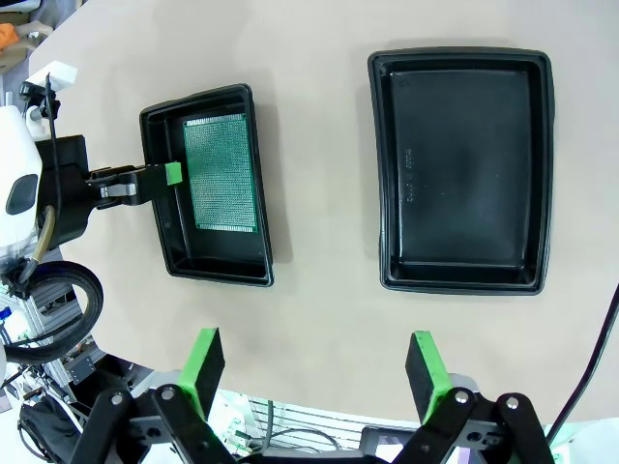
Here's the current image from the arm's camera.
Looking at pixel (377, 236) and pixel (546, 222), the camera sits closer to pixel (546, 222).
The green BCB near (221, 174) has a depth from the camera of 0.341 metres.
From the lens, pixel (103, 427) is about 0.072 metres away.
